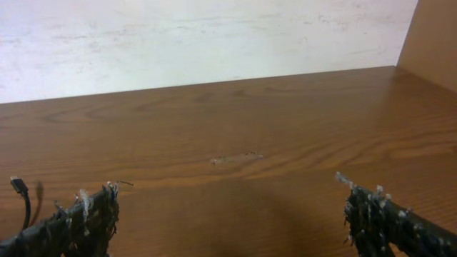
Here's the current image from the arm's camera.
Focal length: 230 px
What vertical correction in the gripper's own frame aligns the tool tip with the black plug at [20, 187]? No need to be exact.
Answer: down by 14 cm
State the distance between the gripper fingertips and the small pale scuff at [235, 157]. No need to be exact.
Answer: 27 cm
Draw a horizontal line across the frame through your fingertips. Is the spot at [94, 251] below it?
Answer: yes
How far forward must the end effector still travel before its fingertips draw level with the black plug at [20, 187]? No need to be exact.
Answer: 18 cm
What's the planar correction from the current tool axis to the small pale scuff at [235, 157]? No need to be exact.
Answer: right by 1 cm, down by 12 cm
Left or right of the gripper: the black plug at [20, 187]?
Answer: left
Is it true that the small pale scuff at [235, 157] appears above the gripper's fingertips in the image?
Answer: yes
